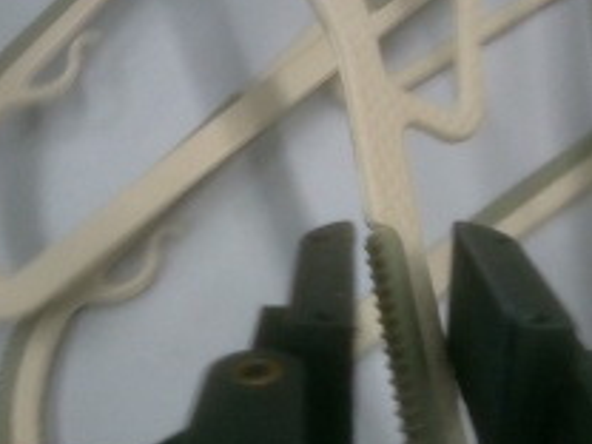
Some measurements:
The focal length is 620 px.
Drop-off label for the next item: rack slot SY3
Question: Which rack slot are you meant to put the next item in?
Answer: The next item should go in rack slot SY3.

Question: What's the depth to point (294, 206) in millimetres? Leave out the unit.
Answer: 178

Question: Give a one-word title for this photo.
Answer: Hangers

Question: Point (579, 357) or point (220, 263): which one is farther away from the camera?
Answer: point (220, 263)

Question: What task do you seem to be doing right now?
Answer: I seem to be picking up a hanger from a group of them.

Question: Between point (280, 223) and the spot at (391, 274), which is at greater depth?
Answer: point (280, 223)

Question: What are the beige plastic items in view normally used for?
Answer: They are normally used for hanging up clothes.

